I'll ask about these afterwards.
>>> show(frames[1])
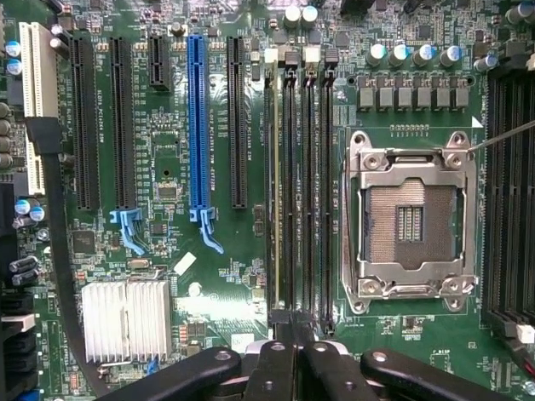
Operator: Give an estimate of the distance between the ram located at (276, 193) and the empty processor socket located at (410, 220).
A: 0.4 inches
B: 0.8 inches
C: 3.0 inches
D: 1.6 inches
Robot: C
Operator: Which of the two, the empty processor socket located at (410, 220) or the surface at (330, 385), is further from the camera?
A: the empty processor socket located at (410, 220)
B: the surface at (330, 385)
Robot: A
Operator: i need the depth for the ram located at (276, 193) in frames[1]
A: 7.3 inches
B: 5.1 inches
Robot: A
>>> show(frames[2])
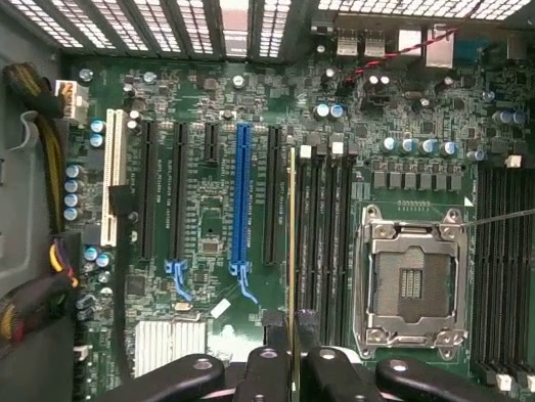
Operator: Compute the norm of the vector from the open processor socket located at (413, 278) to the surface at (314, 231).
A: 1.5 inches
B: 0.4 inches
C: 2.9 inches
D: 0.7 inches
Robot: C
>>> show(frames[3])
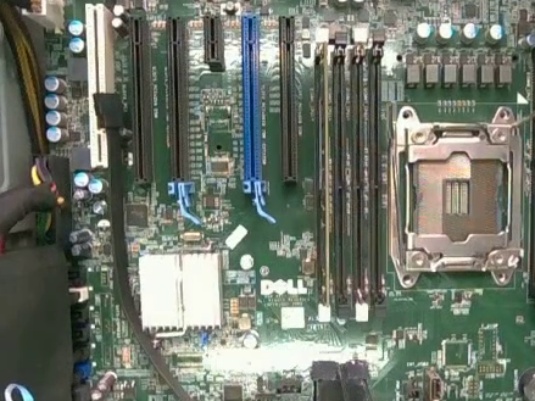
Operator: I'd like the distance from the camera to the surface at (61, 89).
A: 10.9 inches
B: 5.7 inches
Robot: A
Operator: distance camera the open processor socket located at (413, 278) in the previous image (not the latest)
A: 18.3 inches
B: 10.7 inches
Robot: B
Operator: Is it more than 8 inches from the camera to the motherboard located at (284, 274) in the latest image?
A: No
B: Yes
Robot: B
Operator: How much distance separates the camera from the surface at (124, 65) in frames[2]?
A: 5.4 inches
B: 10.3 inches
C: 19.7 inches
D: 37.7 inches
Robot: B
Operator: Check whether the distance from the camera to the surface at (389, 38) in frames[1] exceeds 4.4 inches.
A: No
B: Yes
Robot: B
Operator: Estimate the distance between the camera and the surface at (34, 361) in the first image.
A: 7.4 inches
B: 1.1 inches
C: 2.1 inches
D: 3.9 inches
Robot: A
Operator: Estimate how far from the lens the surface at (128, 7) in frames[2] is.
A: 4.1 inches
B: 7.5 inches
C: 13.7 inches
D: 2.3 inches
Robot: B
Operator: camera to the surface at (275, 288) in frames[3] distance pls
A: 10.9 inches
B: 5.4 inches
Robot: A
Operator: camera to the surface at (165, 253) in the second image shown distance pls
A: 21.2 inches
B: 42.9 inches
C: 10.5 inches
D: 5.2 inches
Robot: C
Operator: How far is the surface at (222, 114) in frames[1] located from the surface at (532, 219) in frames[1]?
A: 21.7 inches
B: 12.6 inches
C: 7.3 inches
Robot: C
